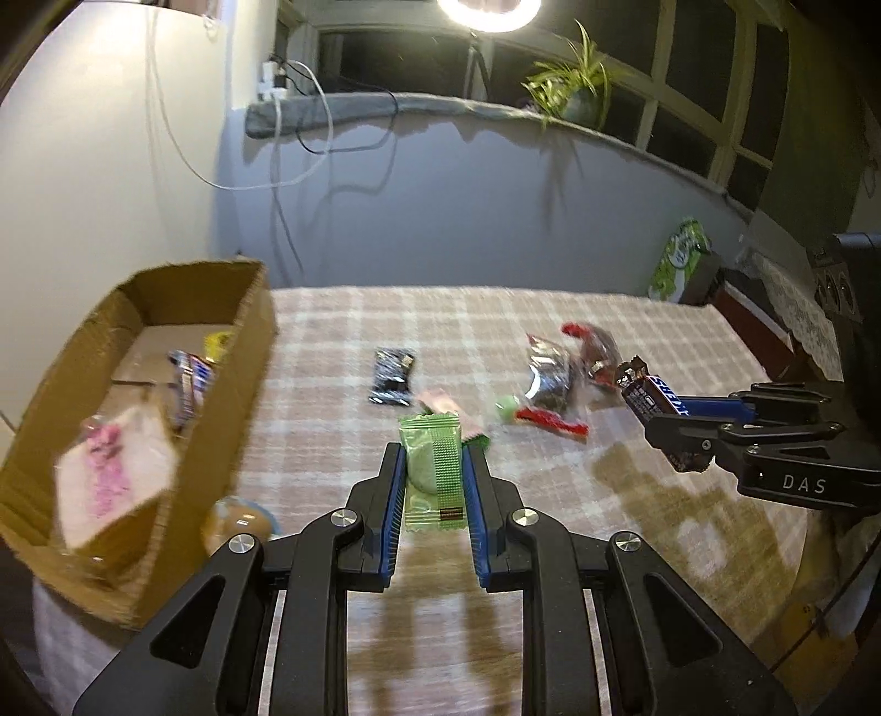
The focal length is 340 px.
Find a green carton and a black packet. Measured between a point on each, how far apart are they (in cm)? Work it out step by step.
Green carton: at (680, 262), depth ≈ 73.7 cm
Black packet: at (392, 376), depth ≈ 23.7 cm
Gap in the image plane ≈ 78.3 cm
Depth gap = 73.7 - 23.7 = 50.0 cm
Total distance = sqrt(gap in the image plane^2 + depth gap^2) = sqrt(78.3^2 + 50.0^2) = 92.9 cm
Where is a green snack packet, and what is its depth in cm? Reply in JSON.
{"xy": [431, 477], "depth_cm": 11.9}
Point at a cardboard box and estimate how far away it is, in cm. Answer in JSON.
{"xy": [243, 386], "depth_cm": 19.2}
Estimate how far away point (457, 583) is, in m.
0.147
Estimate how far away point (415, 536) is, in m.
0.165
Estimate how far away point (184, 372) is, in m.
0.177
